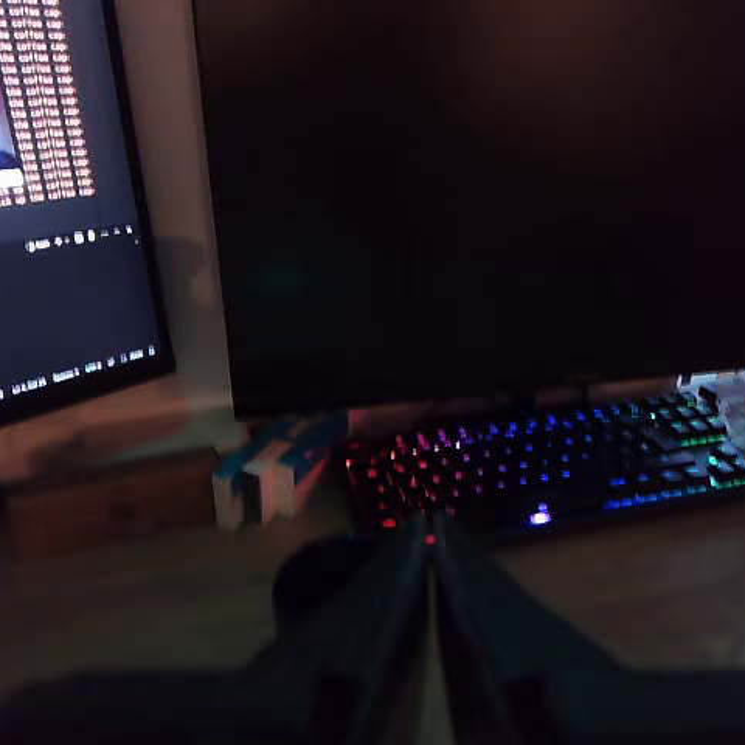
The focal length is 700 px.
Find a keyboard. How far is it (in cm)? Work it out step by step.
Location: (548, 469)
Edge pixels: (350, 491), (736, 448)
Apparent size = √((736 − 350)² + (491 − 448)²) = 388 px
Real size ≈ 33.4 cm
Distance from the camera = focal length × real size / apparent size = 700 × 33.4 / 388 = 60.3 cm
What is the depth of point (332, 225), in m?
0.449
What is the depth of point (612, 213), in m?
0.487
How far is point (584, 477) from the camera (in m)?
0.558
